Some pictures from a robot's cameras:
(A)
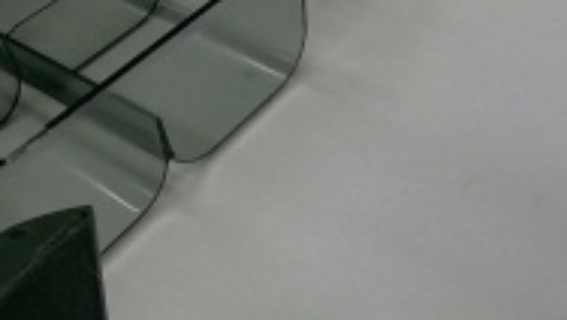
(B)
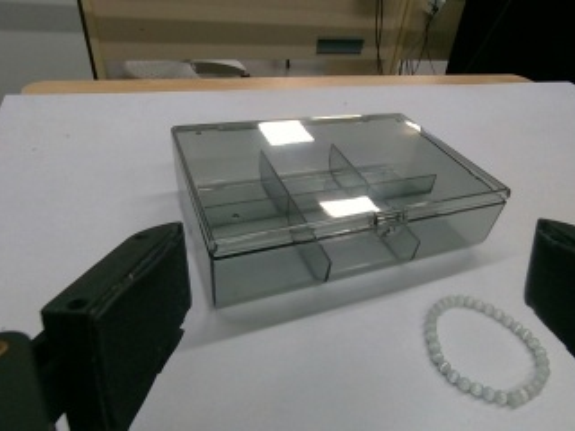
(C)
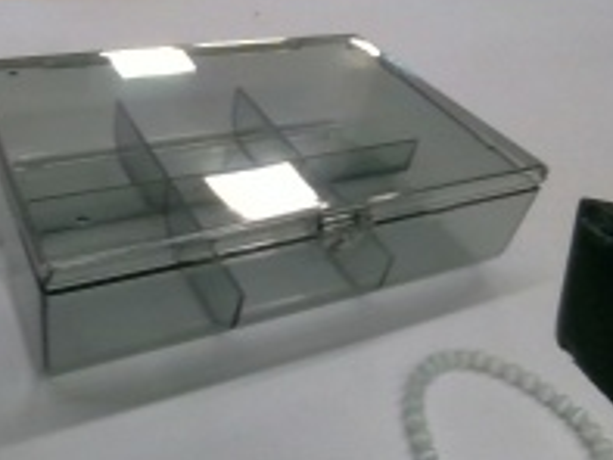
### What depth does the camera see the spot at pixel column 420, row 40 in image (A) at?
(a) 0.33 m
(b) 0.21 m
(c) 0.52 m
(b) 0.21 m

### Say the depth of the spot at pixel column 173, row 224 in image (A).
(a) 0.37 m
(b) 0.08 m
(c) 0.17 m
(c) 0.17 m

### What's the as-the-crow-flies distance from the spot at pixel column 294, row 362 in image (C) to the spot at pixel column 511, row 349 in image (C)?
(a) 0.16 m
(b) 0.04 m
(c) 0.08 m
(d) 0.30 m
(c) 0.08 m

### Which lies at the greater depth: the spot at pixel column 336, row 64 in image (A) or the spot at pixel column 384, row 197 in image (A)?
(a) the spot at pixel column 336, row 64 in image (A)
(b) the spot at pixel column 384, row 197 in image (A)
(a) the spot at pixel column 336, row 64 in image (A)

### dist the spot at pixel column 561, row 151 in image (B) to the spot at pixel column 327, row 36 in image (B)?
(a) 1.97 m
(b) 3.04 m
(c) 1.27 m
(c) 1.27 m

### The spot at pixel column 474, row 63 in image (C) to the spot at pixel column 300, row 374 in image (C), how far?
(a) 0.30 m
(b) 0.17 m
(a) 0.30 m

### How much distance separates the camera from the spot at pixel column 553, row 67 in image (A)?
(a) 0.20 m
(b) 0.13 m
(a) 0.20 m

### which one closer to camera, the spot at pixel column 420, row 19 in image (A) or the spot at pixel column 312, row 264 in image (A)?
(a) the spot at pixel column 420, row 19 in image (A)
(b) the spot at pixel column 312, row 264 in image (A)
(b) the spot at pixel column 312, row 264 in image (A)

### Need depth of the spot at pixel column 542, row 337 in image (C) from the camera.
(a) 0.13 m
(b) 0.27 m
(b) 0.27 m

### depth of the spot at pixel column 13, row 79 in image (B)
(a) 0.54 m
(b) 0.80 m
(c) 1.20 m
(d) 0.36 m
(c) 1.20 m

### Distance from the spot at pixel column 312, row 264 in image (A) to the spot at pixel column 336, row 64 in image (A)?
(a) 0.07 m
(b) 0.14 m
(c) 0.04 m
(a) 0.07 m

